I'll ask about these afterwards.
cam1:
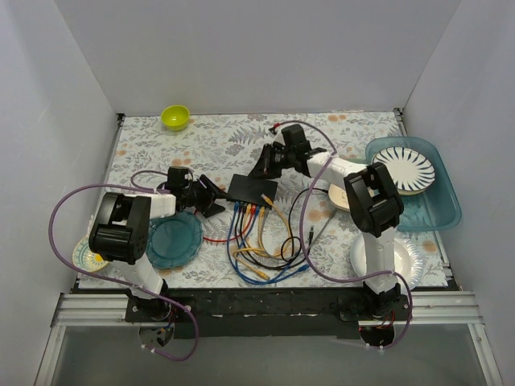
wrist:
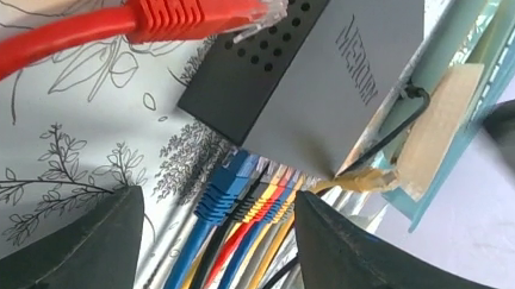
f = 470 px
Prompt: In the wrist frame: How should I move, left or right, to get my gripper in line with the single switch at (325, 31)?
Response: right

